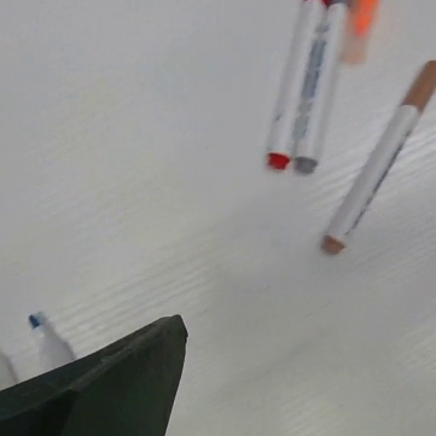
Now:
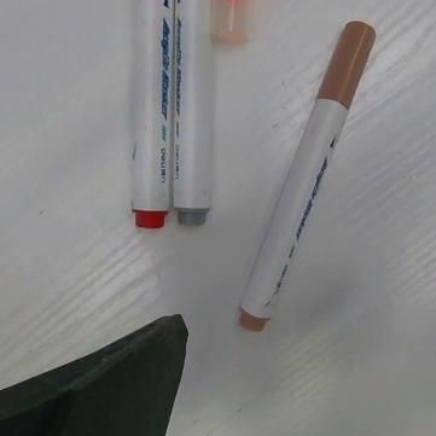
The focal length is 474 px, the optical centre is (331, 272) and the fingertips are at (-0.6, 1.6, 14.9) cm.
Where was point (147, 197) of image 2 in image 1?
[283, 144]
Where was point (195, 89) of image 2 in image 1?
[326, 84]
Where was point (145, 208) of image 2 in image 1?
[279, 151]
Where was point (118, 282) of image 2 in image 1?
[246, 201]
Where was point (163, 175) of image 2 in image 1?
[293, 135]
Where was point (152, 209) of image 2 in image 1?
[283, 153]
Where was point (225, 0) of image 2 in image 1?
[353, 35]
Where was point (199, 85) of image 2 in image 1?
[328, 82]
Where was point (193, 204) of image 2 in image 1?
[311, 155]
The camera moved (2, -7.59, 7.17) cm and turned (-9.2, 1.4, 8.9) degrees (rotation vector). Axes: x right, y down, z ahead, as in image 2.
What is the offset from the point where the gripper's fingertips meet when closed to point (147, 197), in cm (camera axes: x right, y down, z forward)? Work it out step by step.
Same point in image 1: (283, 144)
Lens distortion: small
Corrected for the turn = (283, 144) rotated by (9.2, -1.4, -8.9) degrees = (242, 68)
Disparity in y = 68 − 197 = -129 px
Pixels from centre = 68 − 272 = -204 px
Depth = (focal length × move down − pixels from centre × move ahead) ÷ disparity = (474 × (-7.59) − (-204) × 7.17) ÷ (-129) = (-3597.66 − (-1462.68)) ÷ (-129) = -2134.98 ÷ (-129) = 16.6 cm
Right of the camera = (x − centre x) × depth ÷ focal length = (147 − 331) × 16.6 ÷ 474 = -6.4 cm
Down from the camera = (y − centre y) × depth ÷ focal length = (197 − 272) × 16.6 ÷ 474 = -2.6 cm
Offset = (right, down, depth) − fingertips = (-6.4, -2.6, 16.6) − (-0.6, 1.6, 14.9) = (-5.8, -4.2, 1.7) cm
Would closing now pinch that exact spot? no
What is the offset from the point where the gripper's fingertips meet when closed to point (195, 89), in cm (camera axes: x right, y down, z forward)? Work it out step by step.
Same point in image 1: (326, 84)
Lens distortion: small
Corrected for the turn = (326, 84) rotated by (9.2, -1.4, -8.9) degrees = (276, -7)
Disparity in y = -7 − 89 = -96 px
Pixels from centre = -7 − 272 = -279 px
Depth = (focal length × move down − pixels from centre × move ahead) ÷ disparity = (474 × (-7.59) − (-279) × 7.17) ÷ (-96) = (-3597.66 − (-2000.43)) ÷ (-96) = -1597.23 ÷ (-96) = 16.6 cm
Right of the camera = (x − centre x) × depth ÷ focal length = (195 − 331) × 16.6 ÷ 474 = -4.8 cm
Down from the camera = (y − centre y) × depth ÷ focal length = (89 − 272) × 16.6 ÷ 474 = -6.4 cm
Offset = (right, down, depth) − fingertips = (-4.8, -6.4, 16.6) − (-0.6, 1.6, 14.9) = (-4.2, -8.0, 1.7) cm
Would closing now pinch that exact spot? no
